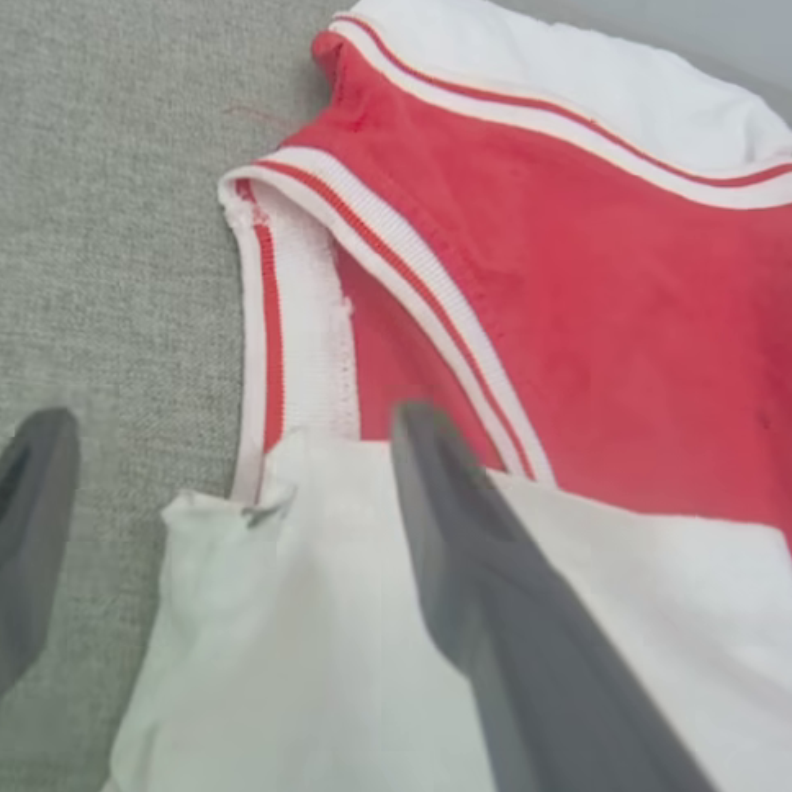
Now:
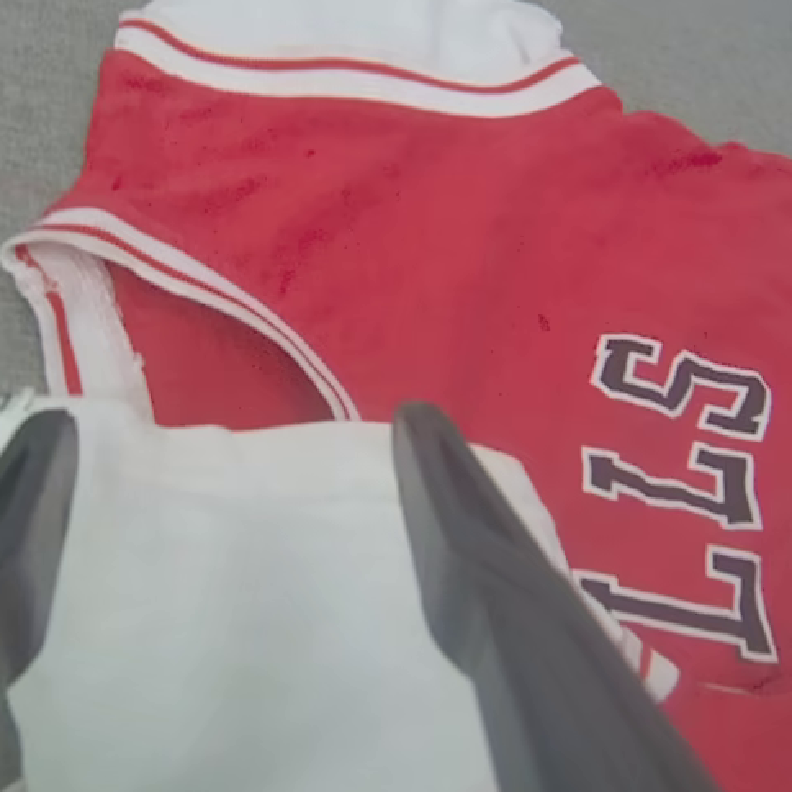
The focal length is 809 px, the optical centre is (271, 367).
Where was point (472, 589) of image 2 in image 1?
on the gripper
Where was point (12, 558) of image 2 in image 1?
on the gripper
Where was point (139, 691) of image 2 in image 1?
out of view
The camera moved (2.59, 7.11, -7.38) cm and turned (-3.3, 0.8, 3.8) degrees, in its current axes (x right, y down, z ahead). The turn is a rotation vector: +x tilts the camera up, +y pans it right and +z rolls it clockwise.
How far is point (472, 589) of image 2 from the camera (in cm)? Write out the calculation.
Match in image 1: it moves with the camera, so can't triangulate
Depth ≈ 7.8 cm
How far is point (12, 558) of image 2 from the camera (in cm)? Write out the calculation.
Match in image 1: it moves with the camera, so can't triangulate
Depth ≈ 8.0 cm
